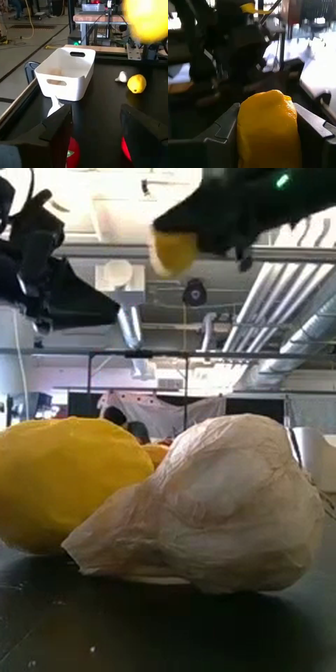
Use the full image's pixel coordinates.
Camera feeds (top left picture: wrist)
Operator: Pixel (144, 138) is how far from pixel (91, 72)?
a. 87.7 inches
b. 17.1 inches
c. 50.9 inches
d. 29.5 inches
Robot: b
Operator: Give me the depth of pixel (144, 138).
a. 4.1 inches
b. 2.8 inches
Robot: b
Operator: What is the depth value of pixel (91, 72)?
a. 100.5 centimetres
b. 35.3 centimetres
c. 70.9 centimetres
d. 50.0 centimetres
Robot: d
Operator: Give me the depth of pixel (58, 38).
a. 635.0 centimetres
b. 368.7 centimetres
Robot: b
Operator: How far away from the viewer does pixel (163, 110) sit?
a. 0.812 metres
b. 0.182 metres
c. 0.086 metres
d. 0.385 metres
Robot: d
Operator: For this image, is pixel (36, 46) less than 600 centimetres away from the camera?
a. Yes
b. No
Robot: a
